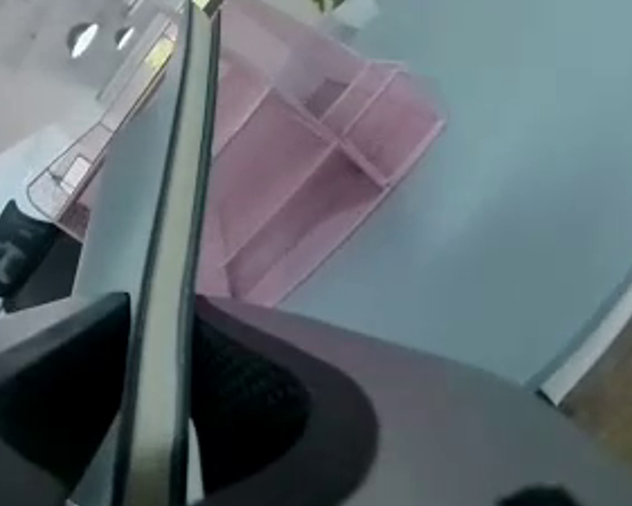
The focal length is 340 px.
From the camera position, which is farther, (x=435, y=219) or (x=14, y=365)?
(x=435, y=219)

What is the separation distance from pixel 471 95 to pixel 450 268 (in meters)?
0.174

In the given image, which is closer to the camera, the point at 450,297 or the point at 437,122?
the point at 450,297

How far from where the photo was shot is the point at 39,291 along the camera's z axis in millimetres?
796

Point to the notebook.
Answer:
(165, 264)

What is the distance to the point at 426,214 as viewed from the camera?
316 mm

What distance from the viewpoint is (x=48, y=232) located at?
72.1 cm

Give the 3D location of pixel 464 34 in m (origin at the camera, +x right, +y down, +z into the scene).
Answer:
(0.193, -0.230, 0.363)

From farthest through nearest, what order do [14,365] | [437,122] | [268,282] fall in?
[268,282] > [437,122] > [14,365]

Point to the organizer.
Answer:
(307,156)

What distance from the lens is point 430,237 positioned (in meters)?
0.304

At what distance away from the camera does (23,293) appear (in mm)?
807

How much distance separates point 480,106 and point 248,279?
0.315 meters

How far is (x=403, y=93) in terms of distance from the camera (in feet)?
1.073

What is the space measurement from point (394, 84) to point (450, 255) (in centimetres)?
15.6

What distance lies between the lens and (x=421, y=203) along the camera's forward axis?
325mm

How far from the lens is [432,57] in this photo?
1.282ft

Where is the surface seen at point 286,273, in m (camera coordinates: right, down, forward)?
(-0.031, 0.022, 0.397)

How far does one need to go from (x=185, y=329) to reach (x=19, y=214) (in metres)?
0.901
